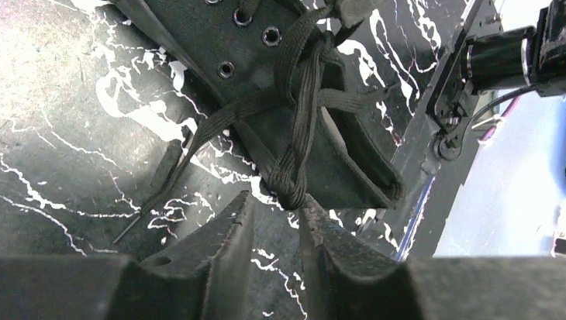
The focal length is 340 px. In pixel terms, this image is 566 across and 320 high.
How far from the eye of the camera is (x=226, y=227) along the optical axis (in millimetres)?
99

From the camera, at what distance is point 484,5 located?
40.3cm

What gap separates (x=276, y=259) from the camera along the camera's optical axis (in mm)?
233

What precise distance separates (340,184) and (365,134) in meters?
0.032

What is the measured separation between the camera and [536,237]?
0.567 meters

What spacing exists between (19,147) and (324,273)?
0.488 ft

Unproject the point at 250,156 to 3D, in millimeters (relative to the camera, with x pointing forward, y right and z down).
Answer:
(218, -21, -2)

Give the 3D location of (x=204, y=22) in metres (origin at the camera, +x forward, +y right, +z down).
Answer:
(0.151, -0.036, -0.062)

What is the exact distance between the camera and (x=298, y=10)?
0.509ft

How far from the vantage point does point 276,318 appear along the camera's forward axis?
0.772 feet

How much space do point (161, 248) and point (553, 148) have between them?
0.702 m

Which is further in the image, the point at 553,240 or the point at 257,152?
the point at 553,240

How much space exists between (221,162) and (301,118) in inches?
3.13

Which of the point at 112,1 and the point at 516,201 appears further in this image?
the point at 516,201

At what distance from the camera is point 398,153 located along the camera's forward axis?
318mm

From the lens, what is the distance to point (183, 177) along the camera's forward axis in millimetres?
191

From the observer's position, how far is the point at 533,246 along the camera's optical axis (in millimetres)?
561

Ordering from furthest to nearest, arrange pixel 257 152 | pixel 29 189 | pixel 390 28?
pixel 390 28 > pixel 257 152 > pixel 29 189

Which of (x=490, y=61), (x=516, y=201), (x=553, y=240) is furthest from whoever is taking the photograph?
(x=553, y=240)

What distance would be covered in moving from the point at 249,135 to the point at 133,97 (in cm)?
6.4

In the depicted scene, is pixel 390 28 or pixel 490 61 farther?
pixel 490 61

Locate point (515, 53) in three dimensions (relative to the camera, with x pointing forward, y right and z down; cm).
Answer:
(33.2, 23.3, -10.7)

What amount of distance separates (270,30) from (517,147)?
499 millimetres
